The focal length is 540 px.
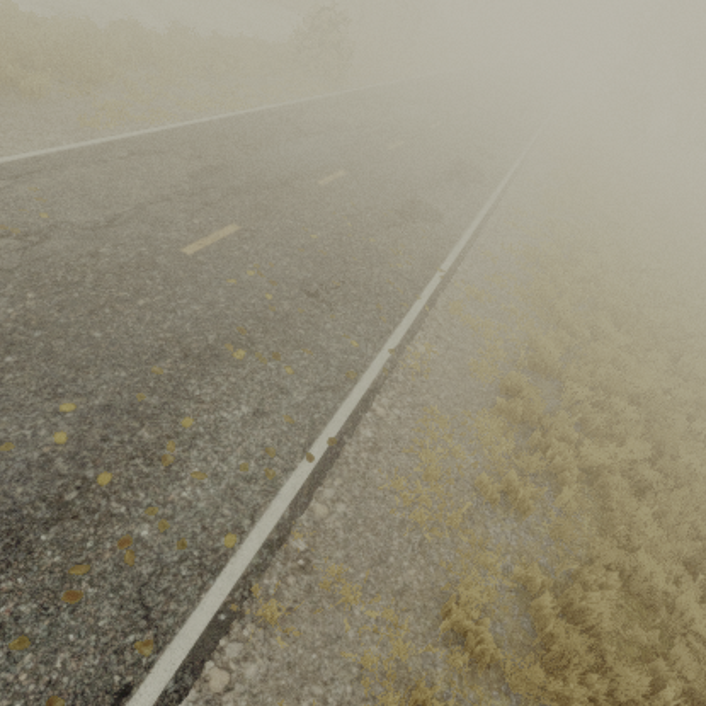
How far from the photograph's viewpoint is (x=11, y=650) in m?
4.43

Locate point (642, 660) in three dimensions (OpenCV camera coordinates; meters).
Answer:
(3.55, 3.76, 6.39)

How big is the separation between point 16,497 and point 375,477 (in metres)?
3.82

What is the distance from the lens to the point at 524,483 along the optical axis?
7.85 metres

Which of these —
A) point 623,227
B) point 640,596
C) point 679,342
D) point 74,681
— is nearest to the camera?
point 74,681

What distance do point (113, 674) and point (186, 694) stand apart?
606 millimetres

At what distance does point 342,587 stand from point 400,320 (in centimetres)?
519

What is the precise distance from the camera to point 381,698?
5021 mm

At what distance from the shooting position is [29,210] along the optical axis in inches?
345

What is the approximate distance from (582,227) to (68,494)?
18.4m

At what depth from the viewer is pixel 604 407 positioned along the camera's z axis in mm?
10035

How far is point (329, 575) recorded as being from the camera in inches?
229

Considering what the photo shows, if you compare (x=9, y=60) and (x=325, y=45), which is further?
(x=325, y=45)

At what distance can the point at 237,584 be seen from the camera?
5.39 m

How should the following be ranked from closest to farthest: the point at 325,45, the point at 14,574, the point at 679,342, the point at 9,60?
1. the point at 14,574
2. the point at 9,60
3. the point at 679,342
4. the point at 325,45

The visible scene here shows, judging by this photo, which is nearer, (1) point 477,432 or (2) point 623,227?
(1) point 477,432

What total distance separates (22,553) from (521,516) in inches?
224

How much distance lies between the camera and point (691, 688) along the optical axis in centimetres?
616

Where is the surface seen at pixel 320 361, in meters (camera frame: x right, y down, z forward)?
(-0.44, 0.12, 8.21)

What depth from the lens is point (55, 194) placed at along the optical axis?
30.6ft

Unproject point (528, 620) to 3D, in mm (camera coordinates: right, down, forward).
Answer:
(2047, 3082, 6166)

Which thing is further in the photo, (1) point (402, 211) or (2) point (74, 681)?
(1) point (402, 211)
